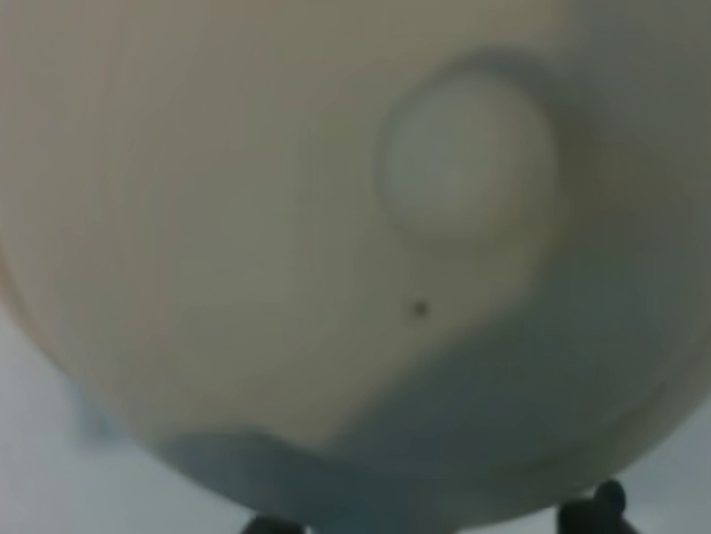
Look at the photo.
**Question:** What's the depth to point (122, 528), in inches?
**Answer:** 6.5 in

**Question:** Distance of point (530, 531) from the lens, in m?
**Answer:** 0.175 m

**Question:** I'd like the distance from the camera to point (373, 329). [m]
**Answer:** 0.105 m

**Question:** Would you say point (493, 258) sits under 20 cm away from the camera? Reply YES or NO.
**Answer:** YES

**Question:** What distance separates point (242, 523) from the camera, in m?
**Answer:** 0.167 m

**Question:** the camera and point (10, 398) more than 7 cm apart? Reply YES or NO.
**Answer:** YES

